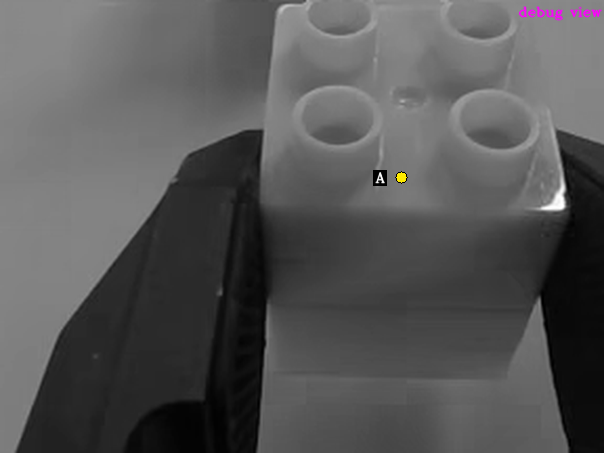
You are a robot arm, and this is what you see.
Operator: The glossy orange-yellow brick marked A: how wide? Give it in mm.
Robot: 31 millimeters
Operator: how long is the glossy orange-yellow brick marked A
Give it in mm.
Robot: 48 millimeters
